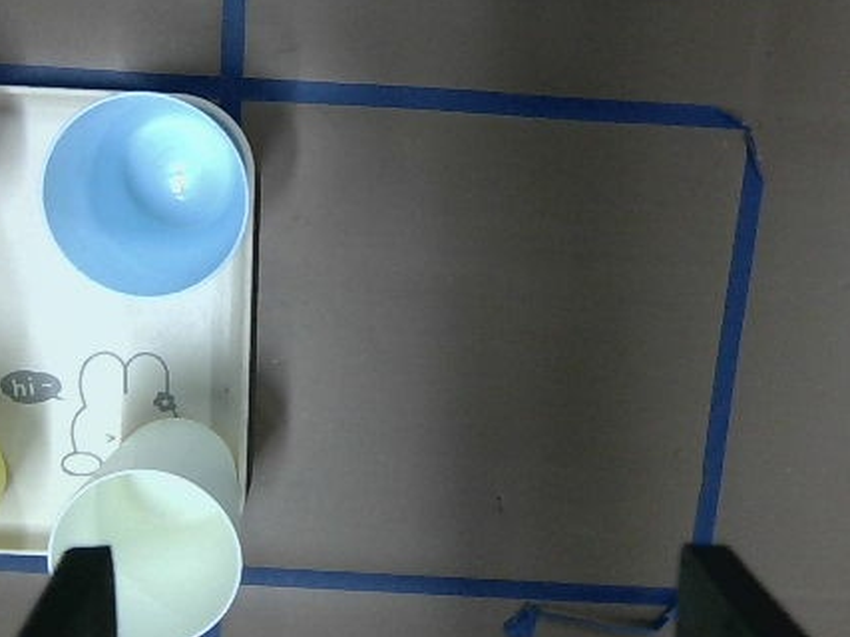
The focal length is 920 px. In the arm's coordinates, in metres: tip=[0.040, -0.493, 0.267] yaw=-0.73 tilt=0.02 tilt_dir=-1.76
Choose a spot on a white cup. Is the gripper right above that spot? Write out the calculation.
White cup: at (162, 498)
Where the gripper would land: (357, 278)
Gap right in the image ≈ -0.096 m
Gap up in the image ≈ -0.107 m
Image right, in the arm's axes = (cos(yaw), sin(yaw)) = (cos(-0.73), sin(-0.73)) = (0.745, -0.667)
Image up, in the arm's axes = (-sin(yaw), cos(yaw)) = (0.667, 0.745)
Move = gap right * image right + gap up * image up = -0.096 * (0.745, -0.667) + (-0.107) * (0.667, 0.745) = (-0.143, -0.016) m
Target = tip + move = (0.040, -0.493) + (-0.143, -0.016) = (-0.103, -0.509) m
Length of the move = sqrt((-0.143)^2 + (-0.016)^2) = 0.144 m
Lined up (within 0.02 m)? 0.144 >= 0.02, so no
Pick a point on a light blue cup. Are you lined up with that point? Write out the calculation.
Light blue cup: at (144, 174)
Where the gripper would land: (357, 278)
Gap right in the image ≈ -0.096 m
Gap up in the image ≈ 0.051 m
Image right, in the arm's axes = (cos(yaw), sin(yaw)) = (cos(-0.73), sin(-0.73)) = (0.745, -0.667)
Image up, in the arm's axes = (-sin(yaw), cos(yaw)) = (0.667, 0.745)
Move = gap right * image right + gap up * image up = -0.096 * (0.745, -0.667) + 0.051 * (0.667, 0.745) = (-0.038, 0.102) m
Target = tip + move = (0.040, -0.493) + (-0.038, 0.102) = (0.002, -0.391) m
Length of the move = sqrt((-0.038)^2 + 0.102^2) = 0.109 m
Lined up (within 0.02 m)? 0.109 >= 0.02, so no
